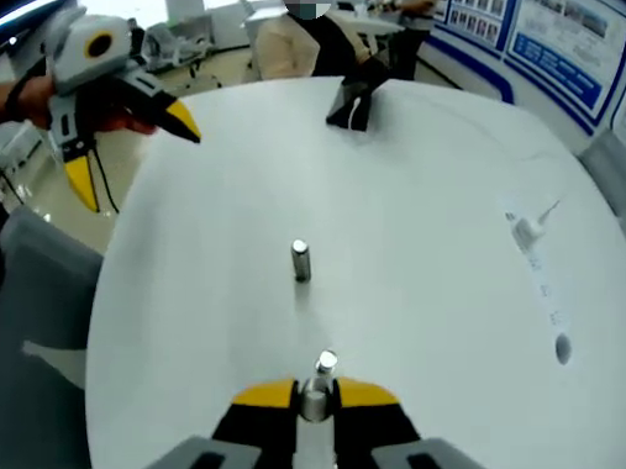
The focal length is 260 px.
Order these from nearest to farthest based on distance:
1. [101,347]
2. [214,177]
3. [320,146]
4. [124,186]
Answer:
1. [101,347]
2. [214,177]
3. [320,146]
4. [124,186]

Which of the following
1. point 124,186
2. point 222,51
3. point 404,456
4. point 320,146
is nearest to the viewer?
point 404,456

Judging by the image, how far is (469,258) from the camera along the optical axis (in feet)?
0.883

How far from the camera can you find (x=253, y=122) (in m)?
0.432

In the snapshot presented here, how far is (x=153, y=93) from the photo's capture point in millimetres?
180

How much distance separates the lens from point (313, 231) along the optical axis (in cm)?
28.9

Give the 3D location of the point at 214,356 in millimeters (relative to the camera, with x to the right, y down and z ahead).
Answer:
(-93, 111, 209)

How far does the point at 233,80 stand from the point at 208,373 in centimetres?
295.9

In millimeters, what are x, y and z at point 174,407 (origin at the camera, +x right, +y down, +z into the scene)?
(-131, 158, 176)

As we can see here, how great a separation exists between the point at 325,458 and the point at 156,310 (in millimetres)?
222

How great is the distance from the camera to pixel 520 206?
1.064ft

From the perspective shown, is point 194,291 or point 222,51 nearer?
point 194,291

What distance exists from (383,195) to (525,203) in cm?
27.0

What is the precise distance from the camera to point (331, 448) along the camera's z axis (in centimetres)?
16.2

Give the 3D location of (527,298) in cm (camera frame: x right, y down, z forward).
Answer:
(27.0, 7.2, 23.5)

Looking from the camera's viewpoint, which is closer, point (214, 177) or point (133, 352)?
point (133, 352)

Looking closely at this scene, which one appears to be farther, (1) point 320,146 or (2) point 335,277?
(1) point 320,146

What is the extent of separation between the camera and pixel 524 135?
0.485 m

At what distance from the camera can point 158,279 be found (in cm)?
25.4

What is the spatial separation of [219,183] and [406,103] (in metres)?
0.428

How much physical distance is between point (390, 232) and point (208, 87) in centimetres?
283.3

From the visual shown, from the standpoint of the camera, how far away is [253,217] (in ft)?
0.990

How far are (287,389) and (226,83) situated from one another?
3.004 meters
